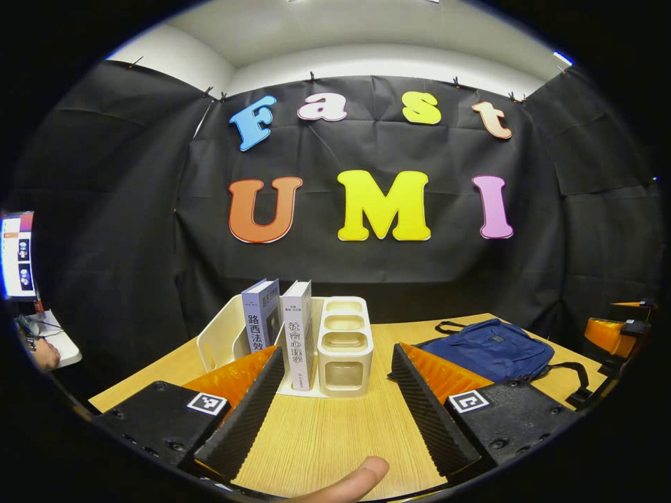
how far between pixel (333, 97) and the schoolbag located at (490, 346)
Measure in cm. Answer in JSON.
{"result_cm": 119.5}

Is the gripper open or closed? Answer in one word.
Open

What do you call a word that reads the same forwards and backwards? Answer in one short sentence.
It is called a palindrome.

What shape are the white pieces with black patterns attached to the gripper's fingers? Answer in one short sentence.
They are square.

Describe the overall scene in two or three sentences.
A gripper with black and orange fingers reaches over a light wooden table holding books in a white holder and a dark blue bag. Black cloth hangs behind the table, with large colourful letters fixed to it. Part of a person's hand shows at the bottom edge of the view.

